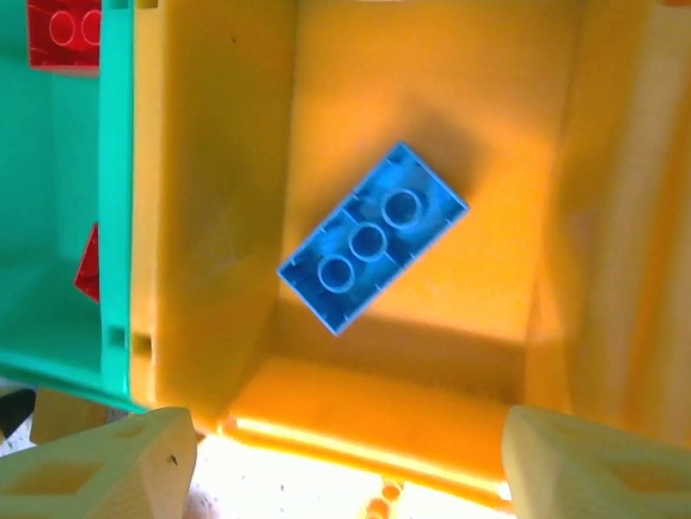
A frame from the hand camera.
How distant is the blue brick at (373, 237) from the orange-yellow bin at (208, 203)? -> Around 5.5 cm, point to point.
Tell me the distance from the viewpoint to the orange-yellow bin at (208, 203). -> 13.8 cm, roughly.
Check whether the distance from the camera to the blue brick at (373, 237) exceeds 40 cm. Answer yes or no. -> no
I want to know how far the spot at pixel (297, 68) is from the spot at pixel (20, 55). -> About 12.6 cm apart.
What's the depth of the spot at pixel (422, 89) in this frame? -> Close to 16.8 cm.
